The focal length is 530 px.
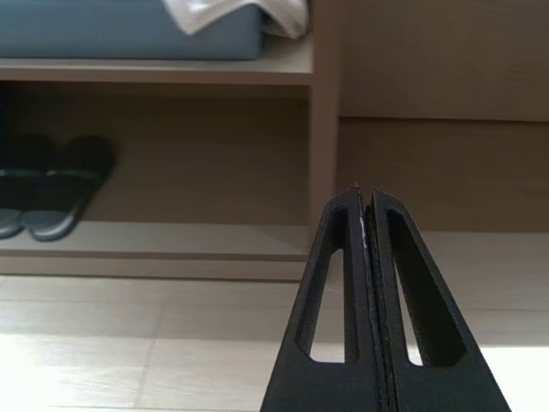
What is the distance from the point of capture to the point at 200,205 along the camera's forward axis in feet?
3.355

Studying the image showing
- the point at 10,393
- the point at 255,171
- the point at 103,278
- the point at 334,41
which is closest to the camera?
the point at 334,41

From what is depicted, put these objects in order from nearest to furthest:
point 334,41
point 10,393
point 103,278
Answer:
point 334,41 → point 10,393 → point 103,278

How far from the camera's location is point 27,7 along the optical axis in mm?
680

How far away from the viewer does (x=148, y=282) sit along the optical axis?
983 millimetres

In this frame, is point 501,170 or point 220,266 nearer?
point 220,266

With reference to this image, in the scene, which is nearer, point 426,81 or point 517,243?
point 517,243

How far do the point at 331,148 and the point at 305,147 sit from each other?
38.1 centimetres

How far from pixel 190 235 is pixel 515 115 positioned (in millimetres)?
859

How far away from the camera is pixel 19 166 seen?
1.058 m

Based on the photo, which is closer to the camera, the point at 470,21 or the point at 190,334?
the point at 190,334

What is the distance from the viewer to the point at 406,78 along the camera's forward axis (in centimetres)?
123.7

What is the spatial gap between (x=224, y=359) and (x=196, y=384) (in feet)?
0.199

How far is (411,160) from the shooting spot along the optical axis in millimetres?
1204

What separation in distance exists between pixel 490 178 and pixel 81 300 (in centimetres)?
88.0

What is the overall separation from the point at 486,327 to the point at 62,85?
1084mm

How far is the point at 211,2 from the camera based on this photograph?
64.1 centimetres

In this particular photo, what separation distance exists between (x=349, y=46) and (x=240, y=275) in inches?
22.58

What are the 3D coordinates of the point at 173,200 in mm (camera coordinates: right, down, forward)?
(-193, -10, 1033)

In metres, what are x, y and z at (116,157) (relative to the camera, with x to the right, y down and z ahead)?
(-0.328, -0.103, 1.137)

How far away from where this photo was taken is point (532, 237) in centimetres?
101.6

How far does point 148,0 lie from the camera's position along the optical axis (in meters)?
0.664

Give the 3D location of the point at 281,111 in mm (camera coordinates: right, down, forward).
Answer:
(19, -219, 1235)
